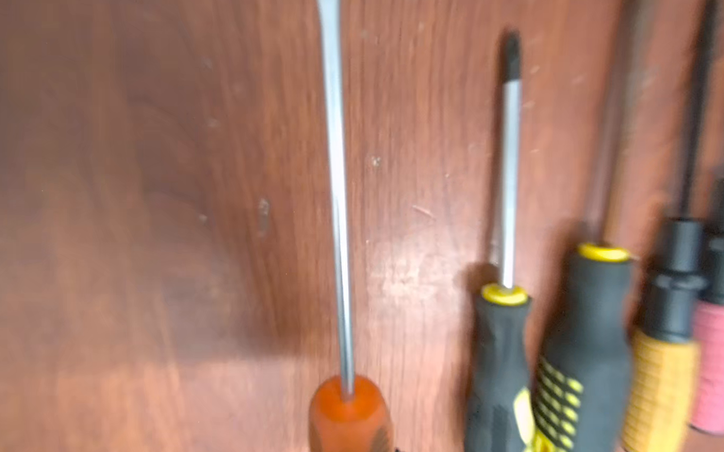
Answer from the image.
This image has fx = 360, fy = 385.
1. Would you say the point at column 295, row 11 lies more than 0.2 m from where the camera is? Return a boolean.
False
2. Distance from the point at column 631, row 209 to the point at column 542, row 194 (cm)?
3.6
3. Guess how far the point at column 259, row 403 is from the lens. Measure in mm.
132
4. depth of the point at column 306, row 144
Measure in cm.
11.2
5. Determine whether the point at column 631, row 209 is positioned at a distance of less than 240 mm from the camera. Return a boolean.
True
